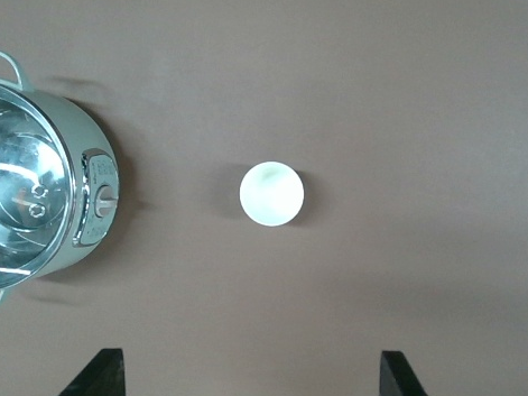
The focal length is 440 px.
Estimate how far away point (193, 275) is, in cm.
62.6
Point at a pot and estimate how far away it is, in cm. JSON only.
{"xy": [18, 180], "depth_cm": 53.3}
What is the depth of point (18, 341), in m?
0.65
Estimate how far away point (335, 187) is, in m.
0.60
